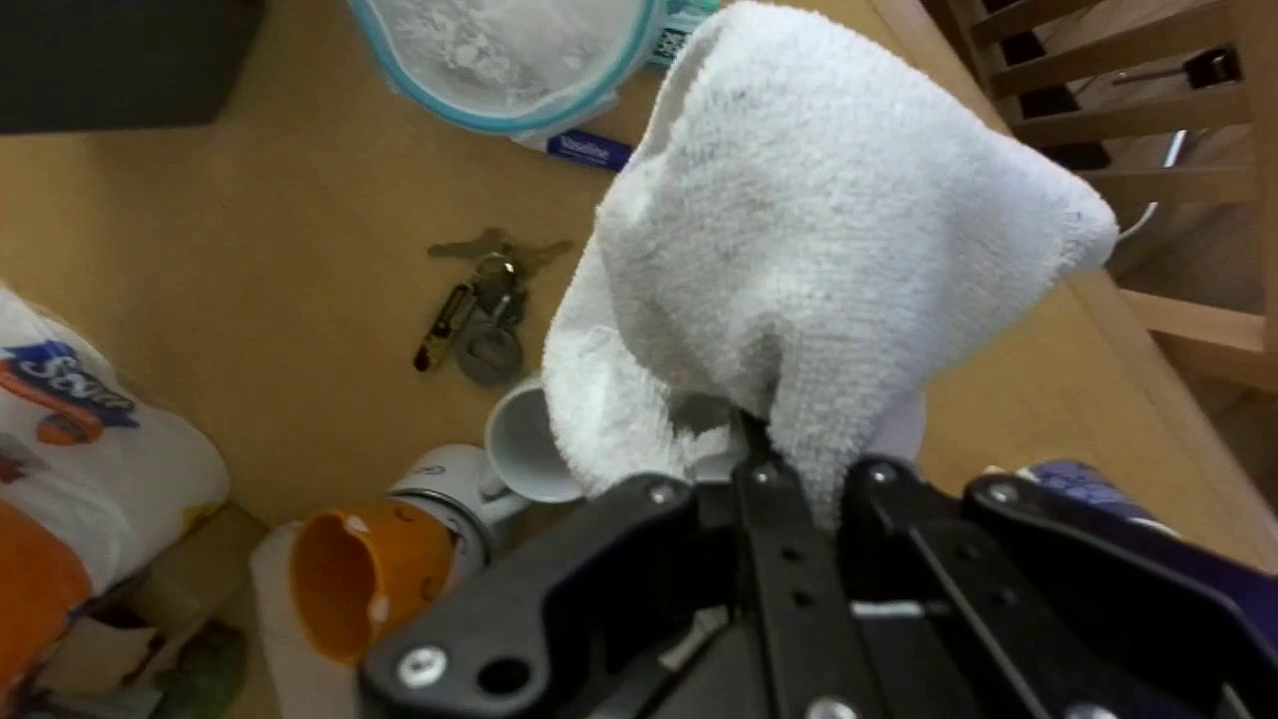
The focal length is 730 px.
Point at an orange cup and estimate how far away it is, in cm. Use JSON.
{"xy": [347, 567], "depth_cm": 43.0}
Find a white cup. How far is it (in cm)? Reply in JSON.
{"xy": [525, 460], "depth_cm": 47.2}
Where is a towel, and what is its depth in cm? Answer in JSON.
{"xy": [836, 233], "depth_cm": 12.6}
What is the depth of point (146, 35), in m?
0.38
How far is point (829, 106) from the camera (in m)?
0.13
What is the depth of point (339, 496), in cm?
55.5
